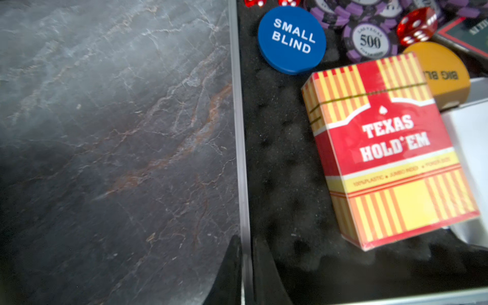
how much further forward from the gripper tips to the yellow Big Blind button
Close to 5.5 cm.

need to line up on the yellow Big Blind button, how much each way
12.9 cm right and 7.8 cm up to line up with the yellow Big Blind button.

